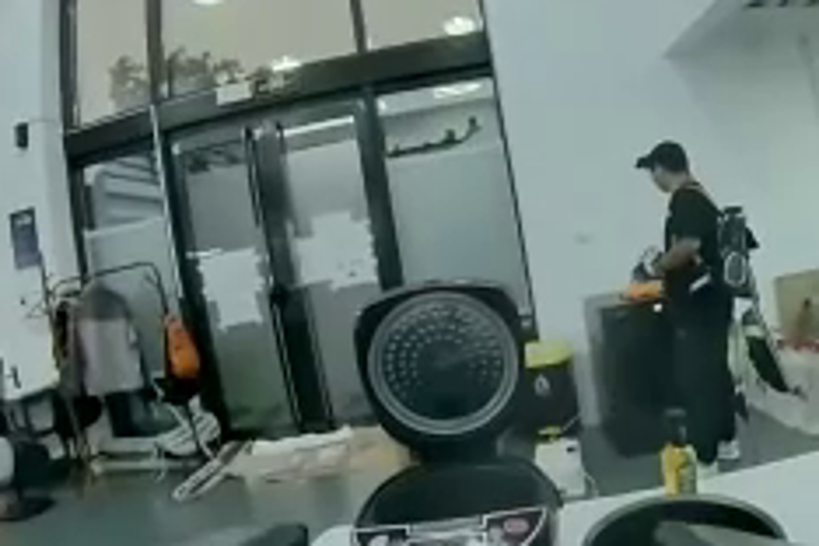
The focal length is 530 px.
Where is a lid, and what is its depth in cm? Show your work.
Location: (439, 348)
Endpoints: (441, 285), (441, 453)
Apparent size = 453 - 285 = 168 px
Real size ≈ 27.1 cm
Depth = focal length * real size / apparent size = 530 * 27.1 / 168 = 85.5 cm
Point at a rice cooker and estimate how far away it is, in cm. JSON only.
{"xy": [456, 540], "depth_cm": 51.8}
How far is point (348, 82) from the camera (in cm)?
360.9
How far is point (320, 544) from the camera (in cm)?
91.9
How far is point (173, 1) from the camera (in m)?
3.656
